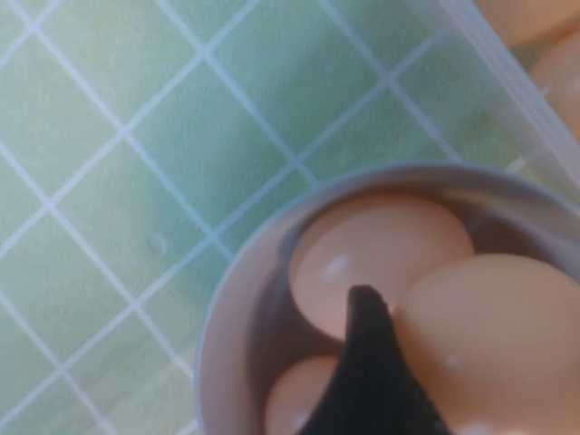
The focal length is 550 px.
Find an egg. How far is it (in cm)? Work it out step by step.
Location: (379, 240)
Edge pixels: (294, 300), (439, 206)
Size in the image = √((439 - 294)² + (300 - 206)²) = 173 px
Real size ≈ 5.0 cm
Distance from the camera = focal length × real size / size in the image = 550 × 5.0 / 173 = 15.9 cm
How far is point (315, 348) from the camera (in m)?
0.19
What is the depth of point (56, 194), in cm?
20.7
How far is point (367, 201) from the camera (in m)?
0.16
